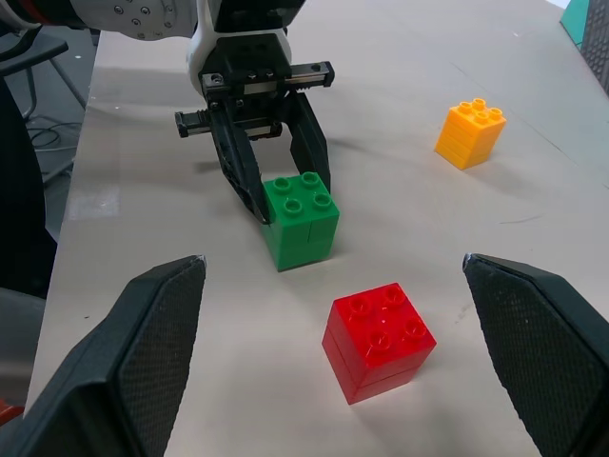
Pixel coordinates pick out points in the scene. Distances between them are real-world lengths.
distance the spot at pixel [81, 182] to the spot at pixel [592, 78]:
53.1 cm
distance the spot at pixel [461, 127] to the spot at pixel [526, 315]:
22.4 cm
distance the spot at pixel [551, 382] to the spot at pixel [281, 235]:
12.6 cm
